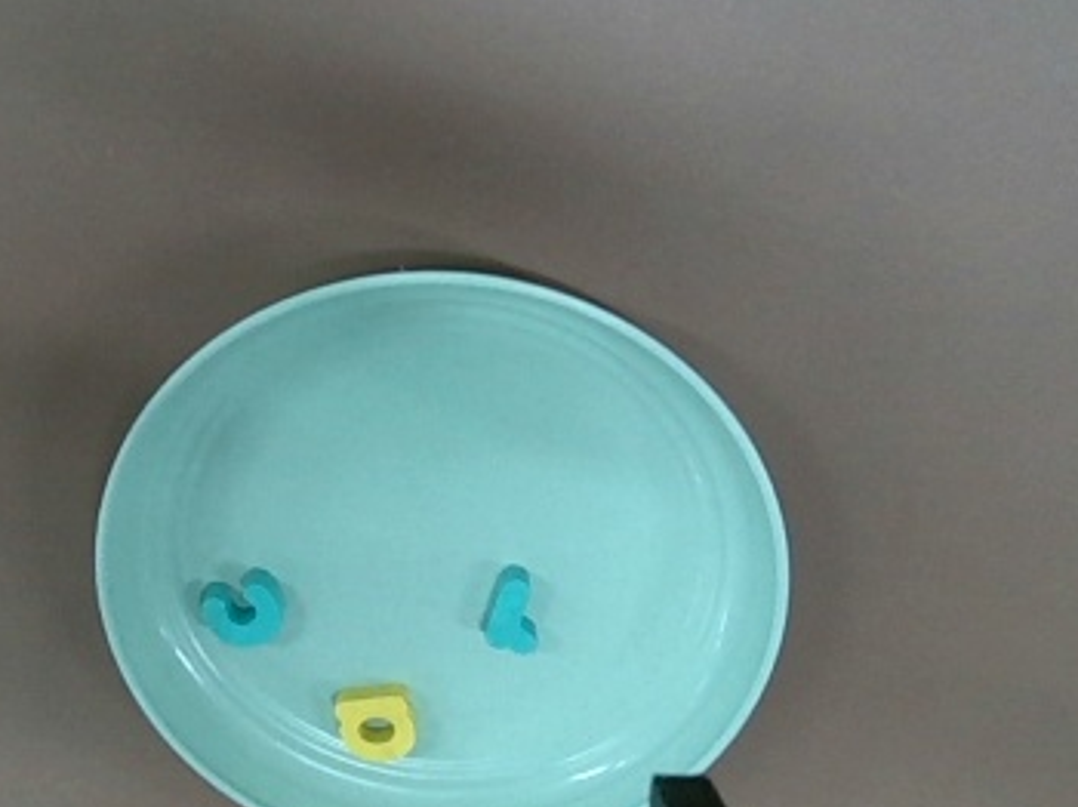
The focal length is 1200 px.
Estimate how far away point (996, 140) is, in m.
0.308
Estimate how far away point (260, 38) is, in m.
0.313
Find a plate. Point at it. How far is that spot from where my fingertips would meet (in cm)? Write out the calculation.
Where the fingertips would meet: pixel (301, 800), depth ≈ 16.4 cm
Plate: pixel (432, 460), depth ≈ 35.2 cm
Forward = object depth − fingertip depth = 35.2 − 16.4 = 18.8 cm
Right of the fingertips ≈ 2.7 cm
Down from the fingertips ≈ -3.0 cm
Total distance = √(forward² + right² + down²) = √(18.8² + 2.7² + (-3.0)²) = 19.2 cm
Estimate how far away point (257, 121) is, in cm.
32.1
